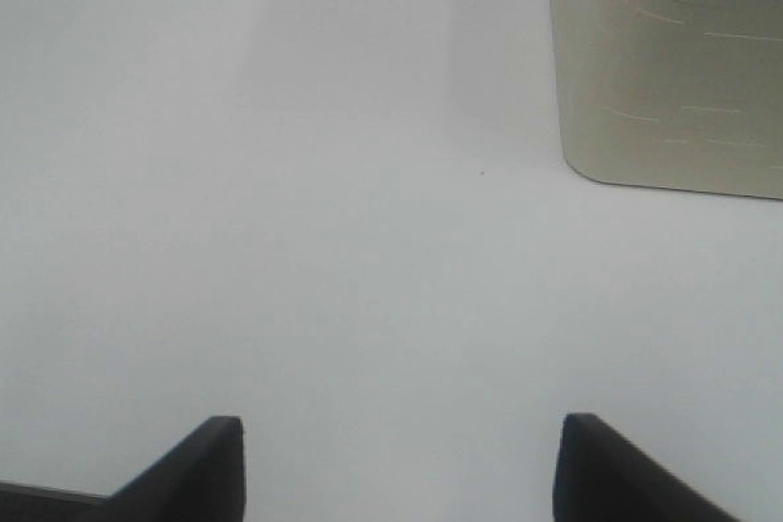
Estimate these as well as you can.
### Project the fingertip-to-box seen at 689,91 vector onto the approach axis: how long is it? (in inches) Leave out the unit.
11.6

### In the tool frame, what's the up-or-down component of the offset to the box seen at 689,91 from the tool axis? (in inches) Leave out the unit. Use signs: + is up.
1.7

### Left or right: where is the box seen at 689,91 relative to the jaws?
right

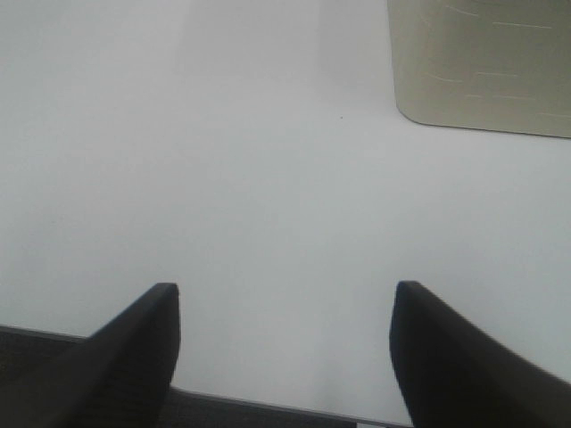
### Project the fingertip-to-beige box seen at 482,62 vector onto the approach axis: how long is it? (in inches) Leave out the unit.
11.6

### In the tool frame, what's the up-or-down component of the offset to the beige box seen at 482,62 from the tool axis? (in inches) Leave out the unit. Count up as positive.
1.7

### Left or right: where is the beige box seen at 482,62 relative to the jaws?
right

